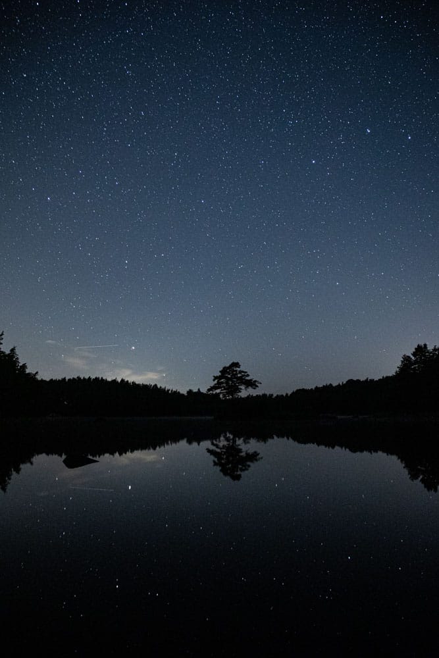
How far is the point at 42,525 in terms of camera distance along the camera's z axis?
26.9 ft

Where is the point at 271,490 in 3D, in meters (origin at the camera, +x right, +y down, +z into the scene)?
(1.66, 5.15, 11.23)

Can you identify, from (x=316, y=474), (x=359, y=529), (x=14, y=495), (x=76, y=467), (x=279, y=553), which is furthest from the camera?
(x=76, y=467)

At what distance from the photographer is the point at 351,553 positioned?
6.61 metres

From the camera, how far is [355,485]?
11.9 meters

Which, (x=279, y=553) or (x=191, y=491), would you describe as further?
(x=191, y=491)

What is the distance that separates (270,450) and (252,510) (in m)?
11.8

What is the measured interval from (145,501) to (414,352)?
71963 mm

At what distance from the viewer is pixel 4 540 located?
7309 mm

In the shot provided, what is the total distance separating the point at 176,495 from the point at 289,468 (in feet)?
18.3

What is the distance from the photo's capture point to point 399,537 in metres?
7.30

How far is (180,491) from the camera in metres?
11.3

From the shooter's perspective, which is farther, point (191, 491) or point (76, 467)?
point (76, 467)

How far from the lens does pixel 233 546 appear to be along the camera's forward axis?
693 cm

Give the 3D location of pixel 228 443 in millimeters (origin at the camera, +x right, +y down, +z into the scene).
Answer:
(600, 8057, 24703)

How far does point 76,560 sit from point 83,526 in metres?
1.88

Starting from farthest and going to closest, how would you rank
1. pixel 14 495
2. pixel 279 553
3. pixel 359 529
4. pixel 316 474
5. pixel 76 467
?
pixel 76 467 > pixel 316 474 > pixel 14 495 > pixel 359 529 > pixel 279 553

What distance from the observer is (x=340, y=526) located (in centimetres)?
798

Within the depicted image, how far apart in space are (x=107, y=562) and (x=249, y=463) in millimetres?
10534

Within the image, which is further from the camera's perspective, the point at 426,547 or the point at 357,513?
the point at 357,513

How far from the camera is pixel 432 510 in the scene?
9.01 m

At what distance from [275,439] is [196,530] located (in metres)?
20.1

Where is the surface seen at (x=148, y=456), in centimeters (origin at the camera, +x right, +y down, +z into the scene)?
(-393, 704, 1947)
